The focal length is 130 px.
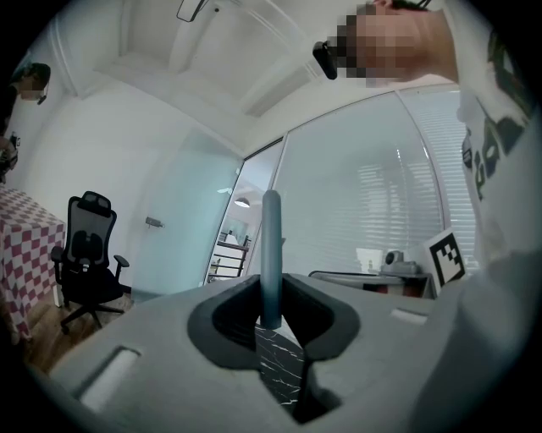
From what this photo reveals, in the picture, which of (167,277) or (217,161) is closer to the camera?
(167,277)

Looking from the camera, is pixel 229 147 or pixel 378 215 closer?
pixel 378 215

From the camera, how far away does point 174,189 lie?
1354mm

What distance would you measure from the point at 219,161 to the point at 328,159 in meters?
1.538

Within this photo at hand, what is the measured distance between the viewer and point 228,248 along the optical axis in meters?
2.173

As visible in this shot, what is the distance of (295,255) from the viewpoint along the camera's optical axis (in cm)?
74.4

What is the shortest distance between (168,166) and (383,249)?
209.1cm

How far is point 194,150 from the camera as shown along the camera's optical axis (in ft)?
4.869

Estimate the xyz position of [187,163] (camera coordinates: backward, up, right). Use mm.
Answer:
(-1440, 661, -1093)

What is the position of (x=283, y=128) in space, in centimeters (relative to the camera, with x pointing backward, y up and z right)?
(-142.2, 107.8, 15.3)

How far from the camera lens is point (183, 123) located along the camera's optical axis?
1.354 meters

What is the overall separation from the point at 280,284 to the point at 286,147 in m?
1.343

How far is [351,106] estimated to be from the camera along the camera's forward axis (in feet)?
2.525

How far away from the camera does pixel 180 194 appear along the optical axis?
1.404 metres

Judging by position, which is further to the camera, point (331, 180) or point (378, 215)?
point (331, 180)

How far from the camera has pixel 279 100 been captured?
1.923m

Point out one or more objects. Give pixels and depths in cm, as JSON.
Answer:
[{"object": "teal utility knife", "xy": [271, 254], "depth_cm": 10.2}]

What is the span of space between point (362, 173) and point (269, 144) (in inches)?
50.00
